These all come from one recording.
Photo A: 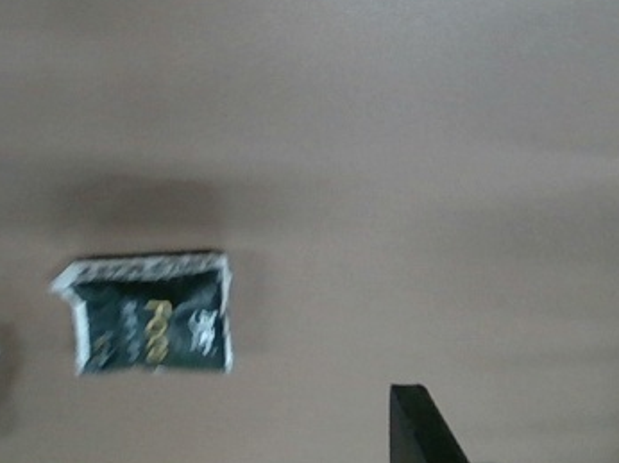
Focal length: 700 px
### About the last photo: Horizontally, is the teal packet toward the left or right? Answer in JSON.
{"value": "left"}

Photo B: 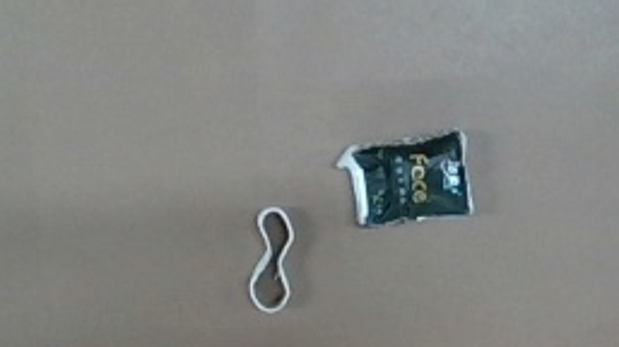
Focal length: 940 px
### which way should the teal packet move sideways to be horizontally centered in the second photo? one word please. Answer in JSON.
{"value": "left"}

